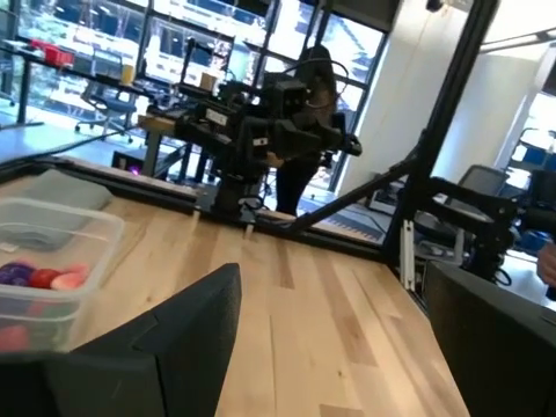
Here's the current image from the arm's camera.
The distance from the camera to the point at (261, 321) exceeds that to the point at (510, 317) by 39.7 centimetres.
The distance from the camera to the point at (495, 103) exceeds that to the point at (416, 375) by 396.0 centimetres.
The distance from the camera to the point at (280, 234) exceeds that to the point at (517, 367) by 71.3 centimetres.
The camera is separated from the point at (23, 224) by 41.1 centimetres.
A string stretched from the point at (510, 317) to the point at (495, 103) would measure 521.0 centimetres.
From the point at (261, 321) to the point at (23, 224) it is 28.5 centimetres.
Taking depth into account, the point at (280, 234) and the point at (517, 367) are 71.4 centimetres apart.
